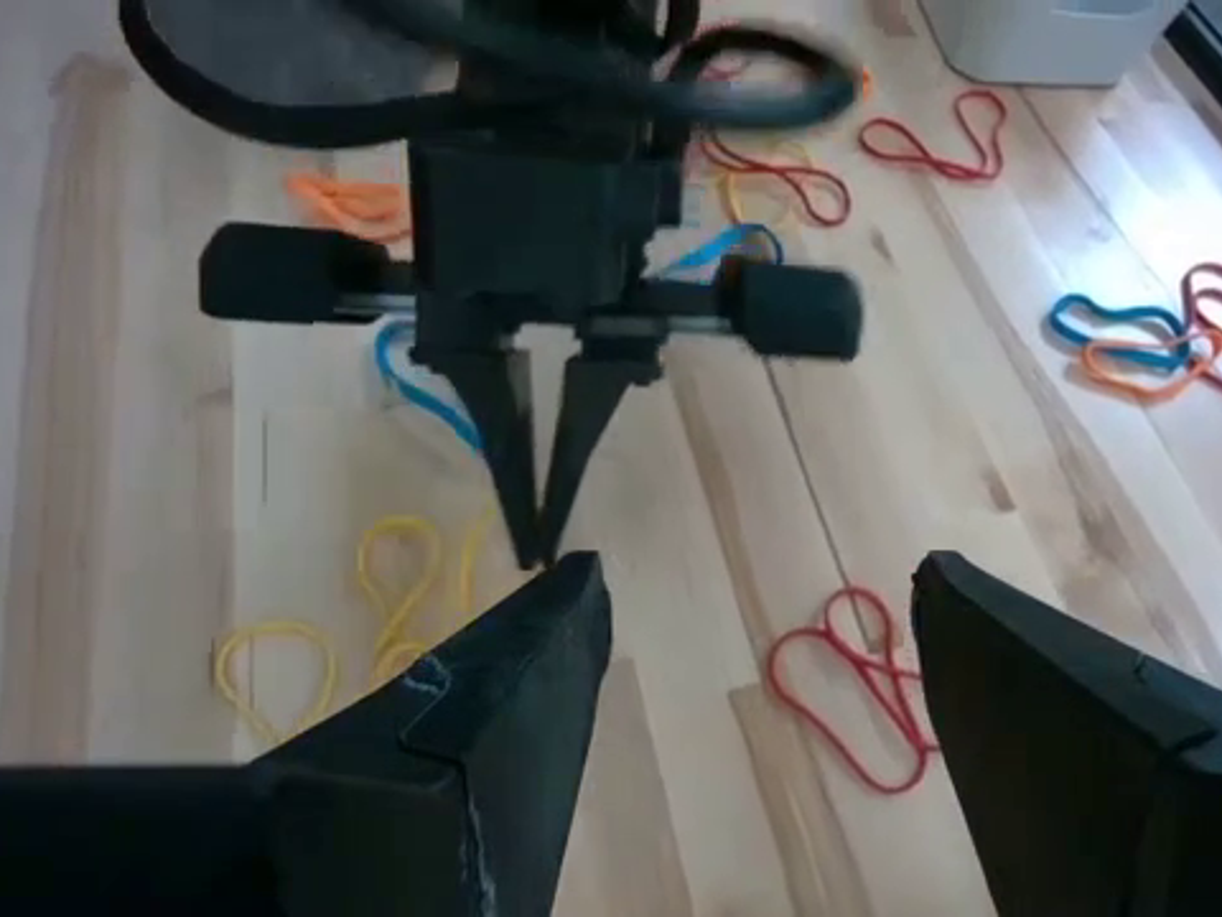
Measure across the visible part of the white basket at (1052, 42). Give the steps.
Physical size: about 12.6 cm
Opposite edges: (938, 43), (1154, 43)
Size in pixels = 1154 - 938 = 216 px
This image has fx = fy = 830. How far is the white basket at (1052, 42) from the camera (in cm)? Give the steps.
Depth = focal length * physical size / size in pixels = 830 * 12.6 / 216 = 48.4 cm
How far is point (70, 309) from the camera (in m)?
0.342
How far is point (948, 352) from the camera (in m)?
0.393
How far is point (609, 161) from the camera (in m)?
0.185
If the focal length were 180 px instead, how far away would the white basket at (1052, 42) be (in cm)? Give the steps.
Depth = focal length * physical size / size in pixels = 180 * 12.6 / 216 = 10.5 cm
